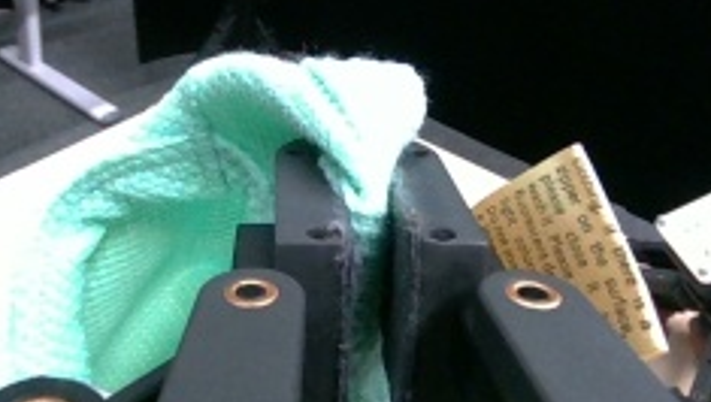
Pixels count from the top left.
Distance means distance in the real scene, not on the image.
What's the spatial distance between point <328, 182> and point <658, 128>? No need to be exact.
1.2 metres
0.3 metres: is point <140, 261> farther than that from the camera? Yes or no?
No
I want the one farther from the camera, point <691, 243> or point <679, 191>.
Point <679, 191>
